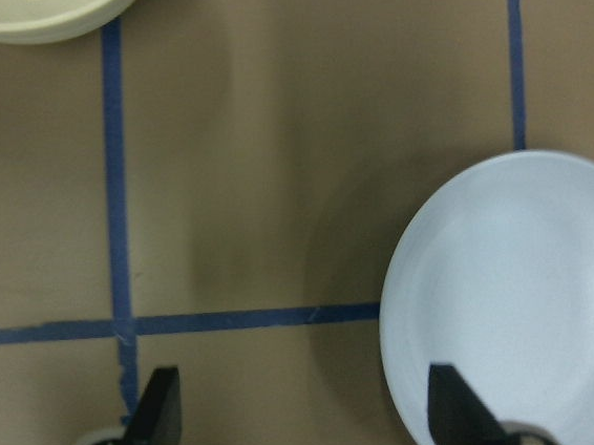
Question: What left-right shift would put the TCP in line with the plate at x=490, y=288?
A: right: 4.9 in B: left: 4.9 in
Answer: A

